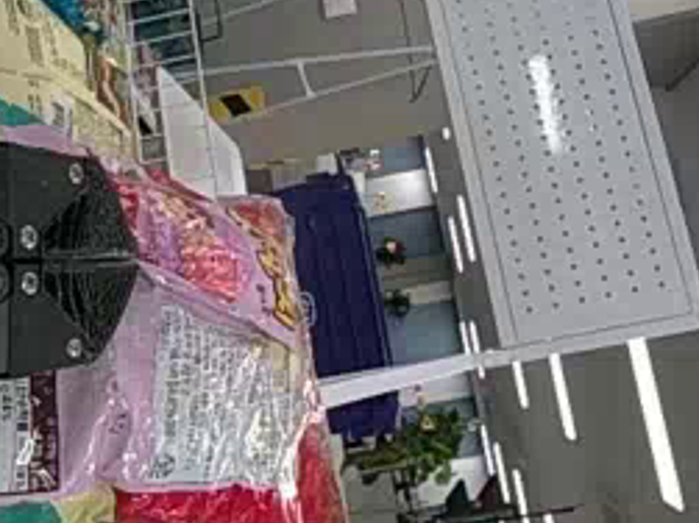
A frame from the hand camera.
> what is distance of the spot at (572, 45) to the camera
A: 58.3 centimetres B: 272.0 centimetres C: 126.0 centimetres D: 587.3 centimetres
A
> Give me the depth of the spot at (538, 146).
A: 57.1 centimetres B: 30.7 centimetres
A
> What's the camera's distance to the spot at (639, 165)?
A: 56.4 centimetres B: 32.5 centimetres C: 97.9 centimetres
A
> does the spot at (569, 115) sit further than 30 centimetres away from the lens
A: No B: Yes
B
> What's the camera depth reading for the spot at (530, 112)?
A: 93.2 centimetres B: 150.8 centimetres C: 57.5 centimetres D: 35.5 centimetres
C
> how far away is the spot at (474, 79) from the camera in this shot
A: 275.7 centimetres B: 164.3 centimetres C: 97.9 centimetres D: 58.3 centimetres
D
